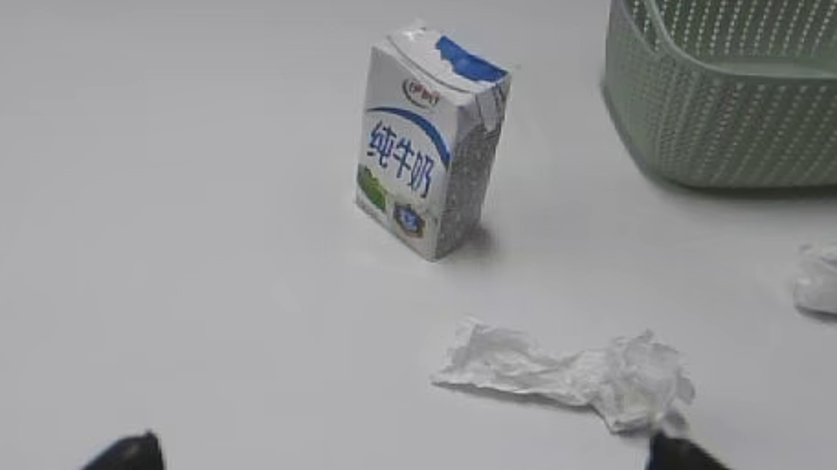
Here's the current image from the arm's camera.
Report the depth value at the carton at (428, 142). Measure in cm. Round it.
39 cm
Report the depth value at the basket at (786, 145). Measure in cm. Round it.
48 cm
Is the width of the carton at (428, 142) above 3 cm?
yes
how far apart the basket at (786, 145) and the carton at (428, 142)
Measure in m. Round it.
0.21 m
